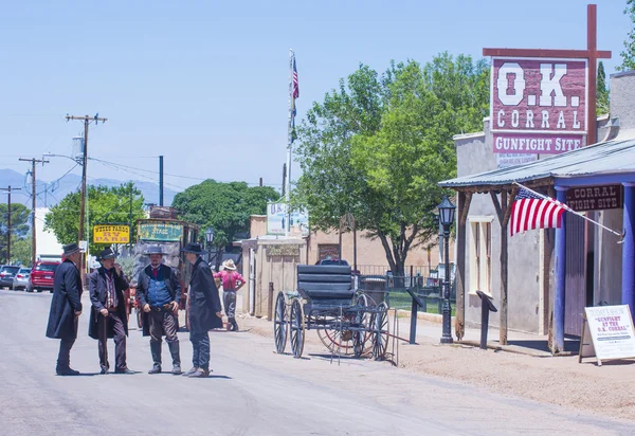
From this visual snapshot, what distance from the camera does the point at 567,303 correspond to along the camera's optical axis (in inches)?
838

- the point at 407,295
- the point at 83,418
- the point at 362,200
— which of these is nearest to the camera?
the point at 83,418

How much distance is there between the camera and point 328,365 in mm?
17344

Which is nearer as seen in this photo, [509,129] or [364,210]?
[509,129]

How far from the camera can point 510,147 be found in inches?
785

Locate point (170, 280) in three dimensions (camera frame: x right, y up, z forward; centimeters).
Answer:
(-207, -89, 1458)

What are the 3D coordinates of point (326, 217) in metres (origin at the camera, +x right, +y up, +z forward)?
(0.48, 0.03, 55.28)

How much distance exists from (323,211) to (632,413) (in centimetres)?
4317

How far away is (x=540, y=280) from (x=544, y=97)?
472cm

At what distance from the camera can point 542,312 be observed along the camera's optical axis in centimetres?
2241

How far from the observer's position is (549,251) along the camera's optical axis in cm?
1775

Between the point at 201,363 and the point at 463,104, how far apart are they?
38.2m

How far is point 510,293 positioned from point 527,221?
24.9 ft

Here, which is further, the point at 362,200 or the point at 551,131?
the point at 362,200

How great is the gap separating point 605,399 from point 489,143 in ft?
42.1

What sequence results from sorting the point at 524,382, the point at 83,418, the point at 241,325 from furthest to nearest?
the point at 241,325
the point at 524,382
the point at 83,418

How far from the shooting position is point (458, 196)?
792 inches

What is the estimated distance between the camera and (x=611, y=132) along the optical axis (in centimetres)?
2003

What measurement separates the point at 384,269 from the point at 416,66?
19.5m

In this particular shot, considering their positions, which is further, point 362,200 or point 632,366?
point 362,200

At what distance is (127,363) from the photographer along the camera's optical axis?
54.4ft

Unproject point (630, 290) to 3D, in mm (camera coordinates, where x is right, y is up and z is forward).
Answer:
(4864, -1128, 16047)

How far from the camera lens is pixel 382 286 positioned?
20.4 m
